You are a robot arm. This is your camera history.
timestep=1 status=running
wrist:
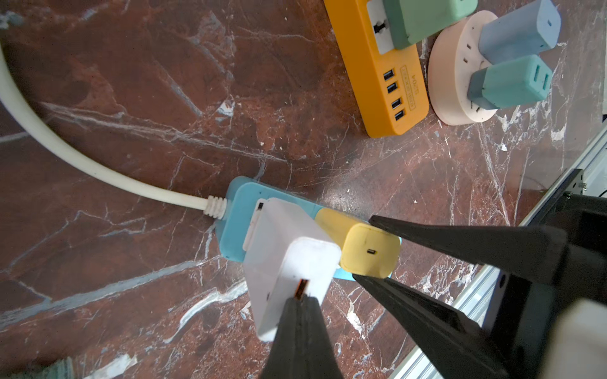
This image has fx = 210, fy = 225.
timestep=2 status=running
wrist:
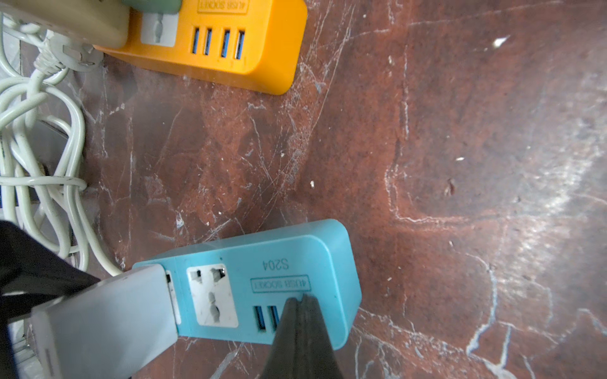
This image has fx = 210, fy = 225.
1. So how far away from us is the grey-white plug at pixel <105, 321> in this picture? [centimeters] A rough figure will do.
10
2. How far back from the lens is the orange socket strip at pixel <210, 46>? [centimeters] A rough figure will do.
11
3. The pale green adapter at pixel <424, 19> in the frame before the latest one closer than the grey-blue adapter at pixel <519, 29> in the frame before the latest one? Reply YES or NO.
YES
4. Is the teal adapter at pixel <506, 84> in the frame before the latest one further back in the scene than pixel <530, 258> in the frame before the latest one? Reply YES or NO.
YES
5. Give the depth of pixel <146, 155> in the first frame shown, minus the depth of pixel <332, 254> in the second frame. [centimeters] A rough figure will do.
5
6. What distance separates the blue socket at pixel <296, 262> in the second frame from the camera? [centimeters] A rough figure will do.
9
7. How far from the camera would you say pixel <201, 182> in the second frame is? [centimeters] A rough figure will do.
16
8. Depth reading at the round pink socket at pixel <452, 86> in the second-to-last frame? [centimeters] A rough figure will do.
21
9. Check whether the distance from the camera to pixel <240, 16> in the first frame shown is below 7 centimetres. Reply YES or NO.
NO
